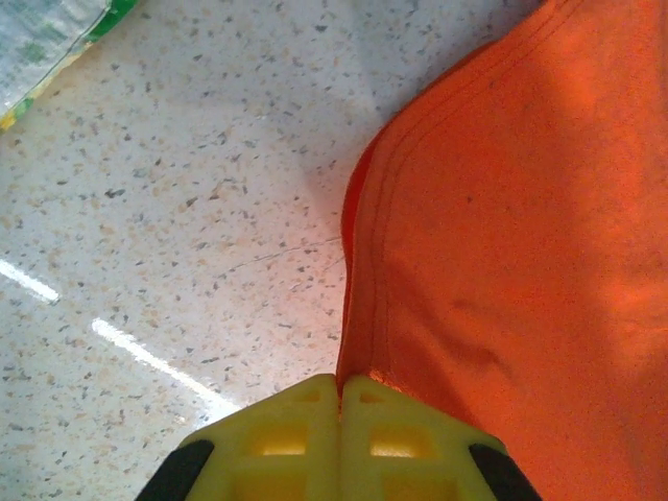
**What is the depth value of the point at <614, 368> (inches)? Leave out the unit.**
10.0

**What is the depth value of the point at <89, 308> (inches)? Leave out the unit.**
6.0

**What is the depth value of the point at <603, 65> (inches)? Leave out the unit.**
7.6

**What is the depth value of the point at <391, 282> (inches)? Leave out the unit.**
7.3

